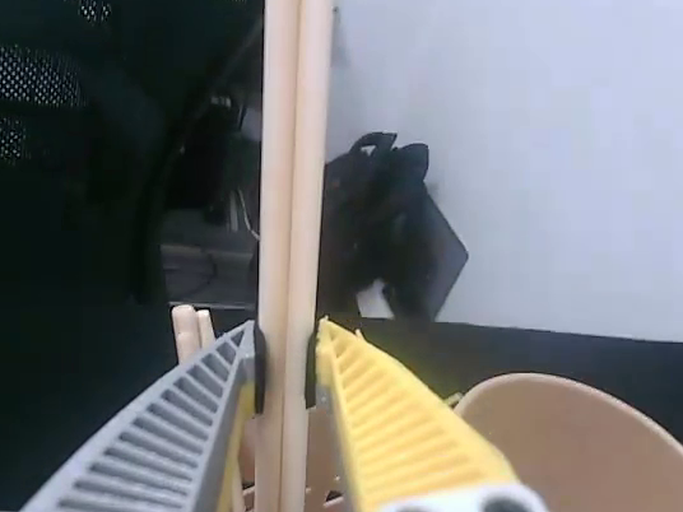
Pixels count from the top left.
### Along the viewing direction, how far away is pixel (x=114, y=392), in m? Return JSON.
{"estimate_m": 0.347}

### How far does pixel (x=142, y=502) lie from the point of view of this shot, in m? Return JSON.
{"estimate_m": 0.079}

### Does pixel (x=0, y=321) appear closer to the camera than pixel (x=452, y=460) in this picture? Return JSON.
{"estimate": false}

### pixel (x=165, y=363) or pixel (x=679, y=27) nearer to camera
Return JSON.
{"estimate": "pixel (x=165, y=363)"}

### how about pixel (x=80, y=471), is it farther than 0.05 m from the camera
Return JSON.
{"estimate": true}

